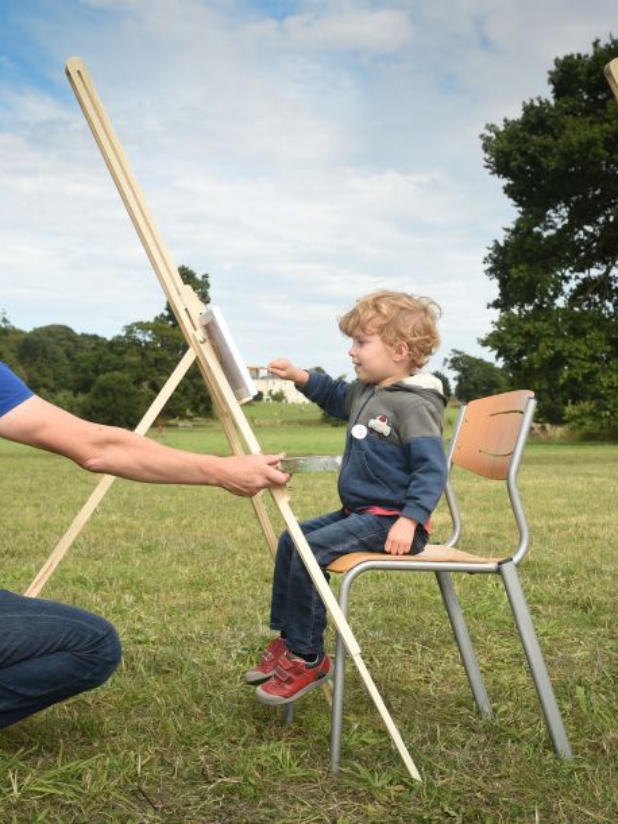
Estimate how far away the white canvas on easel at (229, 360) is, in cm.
284.4
